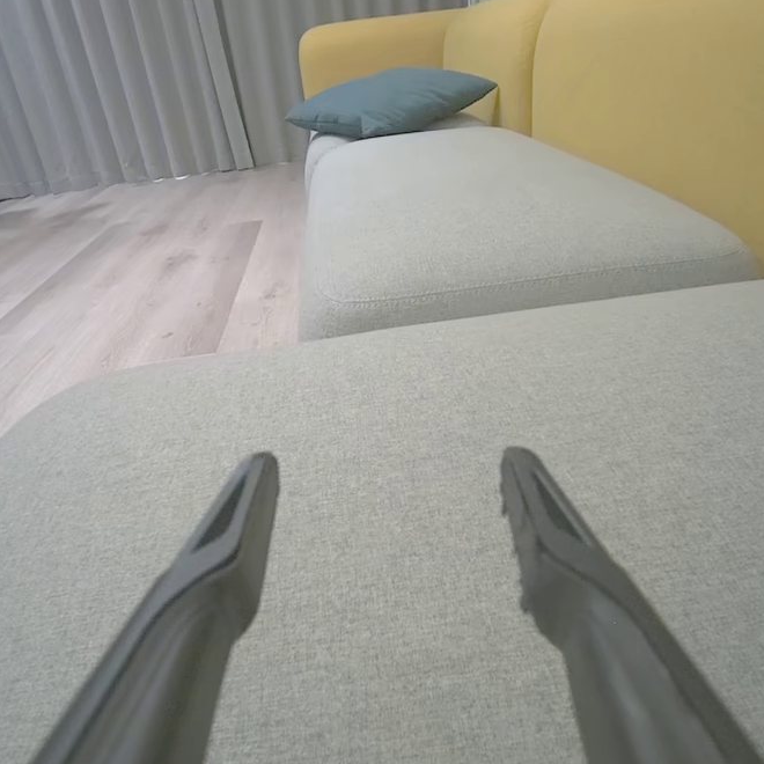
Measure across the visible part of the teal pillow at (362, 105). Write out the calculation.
Real span ≈ 65.0 cm
Edge pixels: (287, 116), (496, 88)
Span in the image = √((496 − 287)² + (116 − 88)²) = 211 px
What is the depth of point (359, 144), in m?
1.426
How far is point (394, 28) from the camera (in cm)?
247.4
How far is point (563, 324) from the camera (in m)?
0.444
